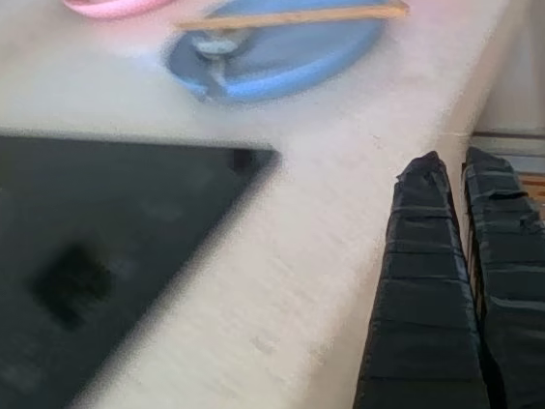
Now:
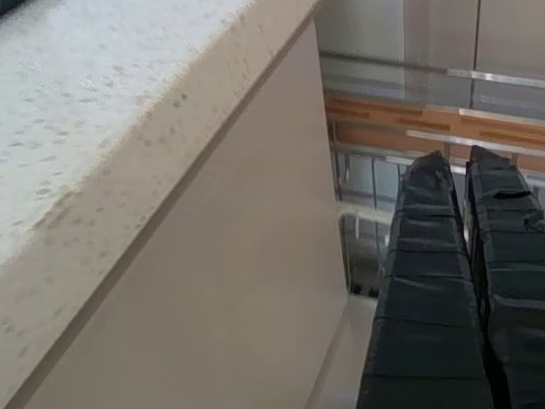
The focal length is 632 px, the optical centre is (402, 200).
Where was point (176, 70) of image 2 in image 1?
[377, 236]
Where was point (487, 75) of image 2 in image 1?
out of view
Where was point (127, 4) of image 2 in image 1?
[331, 176]
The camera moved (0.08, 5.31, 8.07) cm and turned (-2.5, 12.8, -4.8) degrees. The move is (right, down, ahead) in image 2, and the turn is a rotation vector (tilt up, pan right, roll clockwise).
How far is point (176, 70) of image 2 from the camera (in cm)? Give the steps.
In image 1: (377, 236)
Lens distortion: small
With the camera's turn undone = (377, 236) rotated by (2.5, -12.8, 4.8) degrees = (230, 201)
Disparity in y = 201 - 70 = 131 px
Pixels from centre = 201 - 200 = 1 px
Depth = (focal length × move down - pixels from centre × move ahead) / disparity = (632 × 5.31 - 1 × 8.07) / 131 = (3355.92 - 8.07) / 131 = 3347.85 / 131 = 25.6 cm
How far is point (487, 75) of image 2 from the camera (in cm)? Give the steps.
In image 1: out of view, so can't triangulate
Depth by eye ≈ 85.1 cm
